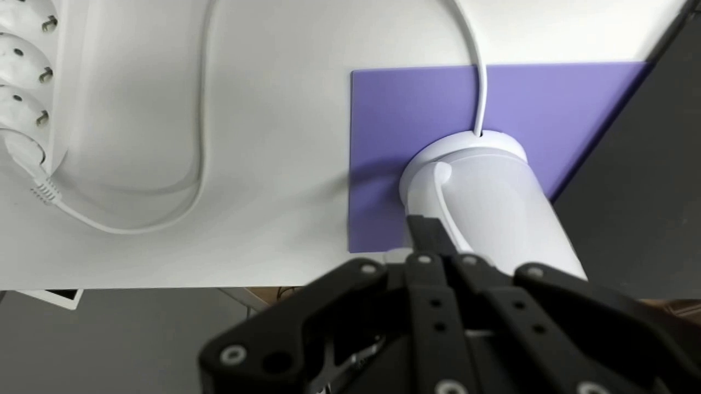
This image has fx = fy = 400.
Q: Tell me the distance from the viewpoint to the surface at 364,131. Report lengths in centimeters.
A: It's roughly 37.7 cm from the lens.
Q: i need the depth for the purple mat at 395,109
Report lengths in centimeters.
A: 36.0 cm or so.
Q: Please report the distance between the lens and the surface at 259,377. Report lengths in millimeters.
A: Close to 84 mm.
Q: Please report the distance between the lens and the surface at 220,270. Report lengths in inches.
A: Its depth is about 20.7 in.
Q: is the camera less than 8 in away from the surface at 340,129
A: No.
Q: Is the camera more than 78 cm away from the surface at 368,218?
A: No.
